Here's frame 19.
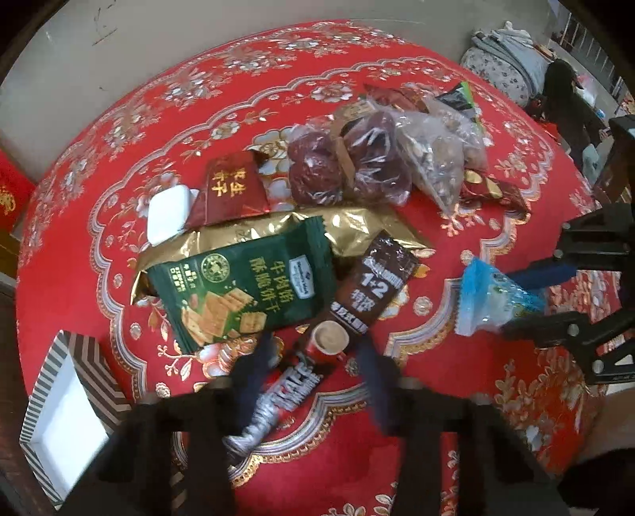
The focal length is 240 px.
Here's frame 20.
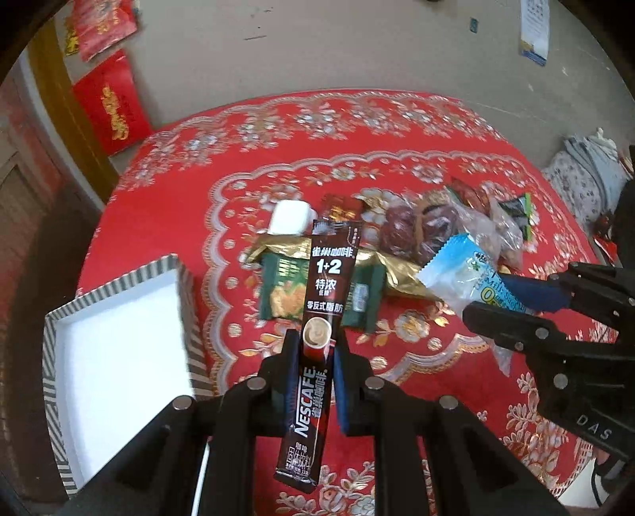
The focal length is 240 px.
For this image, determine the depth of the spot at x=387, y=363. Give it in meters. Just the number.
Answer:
0.173
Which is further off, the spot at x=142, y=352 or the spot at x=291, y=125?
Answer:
spot at x=291, y=125
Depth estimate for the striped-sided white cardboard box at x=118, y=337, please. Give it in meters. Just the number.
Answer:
0.182
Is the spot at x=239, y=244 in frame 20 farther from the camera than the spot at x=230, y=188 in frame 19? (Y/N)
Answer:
Y
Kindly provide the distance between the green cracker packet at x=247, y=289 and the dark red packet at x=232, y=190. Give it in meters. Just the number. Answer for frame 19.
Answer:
0.061
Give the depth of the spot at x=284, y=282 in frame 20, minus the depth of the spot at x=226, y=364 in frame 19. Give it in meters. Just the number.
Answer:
0.064
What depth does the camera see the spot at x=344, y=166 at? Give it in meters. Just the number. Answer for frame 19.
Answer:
0.129
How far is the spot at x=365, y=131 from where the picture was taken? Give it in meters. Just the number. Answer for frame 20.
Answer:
0.340
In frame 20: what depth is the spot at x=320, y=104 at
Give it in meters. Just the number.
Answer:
0.401
